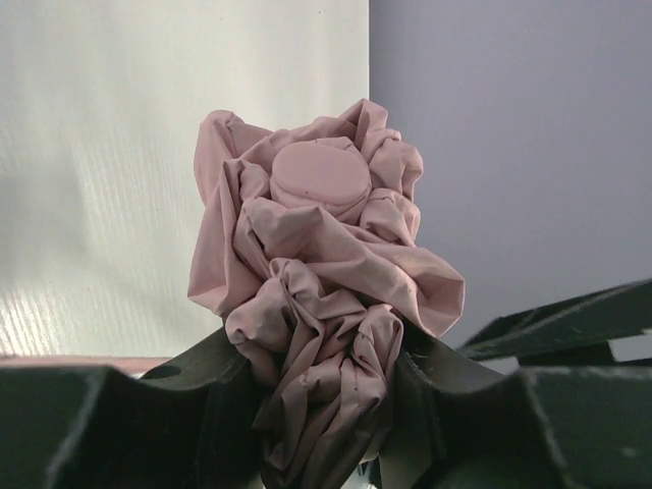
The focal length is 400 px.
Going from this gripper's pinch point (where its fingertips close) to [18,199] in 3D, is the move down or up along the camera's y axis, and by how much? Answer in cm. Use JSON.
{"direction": "up", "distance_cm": 4.2}

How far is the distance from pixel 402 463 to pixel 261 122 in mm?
395

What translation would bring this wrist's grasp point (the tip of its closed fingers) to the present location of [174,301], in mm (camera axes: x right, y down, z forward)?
(-131, 32, 191)

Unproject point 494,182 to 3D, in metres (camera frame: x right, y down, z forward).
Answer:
(0.298, -0.109, 0.716)

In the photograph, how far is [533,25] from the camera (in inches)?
24.77

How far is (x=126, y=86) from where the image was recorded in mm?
277

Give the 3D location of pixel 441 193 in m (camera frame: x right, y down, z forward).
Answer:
(0.215, -0.096, 0.762)

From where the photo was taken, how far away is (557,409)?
32 millimetres

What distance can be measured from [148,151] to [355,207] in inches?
9.72

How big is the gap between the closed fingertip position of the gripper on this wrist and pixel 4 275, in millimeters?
196

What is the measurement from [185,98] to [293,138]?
0.808 ft

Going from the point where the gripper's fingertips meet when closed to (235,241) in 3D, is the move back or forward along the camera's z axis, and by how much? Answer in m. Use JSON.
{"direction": "back", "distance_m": 0.044}

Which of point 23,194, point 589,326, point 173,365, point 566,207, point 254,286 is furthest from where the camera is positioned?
point 566,207

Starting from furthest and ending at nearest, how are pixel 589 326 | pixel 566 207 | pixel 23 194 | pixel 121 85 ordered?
pixel 566 207 → pixel 121 85 → pixel 23 194 → pixel 589 326

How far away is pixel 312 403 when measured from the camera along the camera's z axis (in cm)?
9.1

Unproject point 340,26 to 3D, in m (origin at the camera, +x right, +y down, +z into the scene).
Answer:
(0.016, -0.308, 0.564)

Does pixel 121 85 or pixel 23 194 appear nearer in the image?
pixel 23 194

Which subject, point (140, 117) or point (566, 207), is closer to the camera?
point (140, 117)

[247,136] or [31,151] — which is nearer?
[247,136]

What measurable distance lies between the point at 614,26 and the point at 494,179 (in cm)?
27.2

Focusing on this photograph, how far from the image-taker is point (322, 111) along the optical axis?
0.541m

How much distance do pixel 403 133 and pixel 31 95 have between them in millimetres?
633

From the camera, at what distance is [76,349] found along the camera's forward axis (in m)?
0.265

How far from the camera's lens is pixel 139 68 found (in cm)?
28.5

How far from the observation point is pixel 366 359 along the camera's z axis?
0.304 ft

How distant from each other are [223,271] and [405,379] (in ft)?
0.209

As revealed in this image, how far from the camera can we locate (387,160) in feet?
0.380
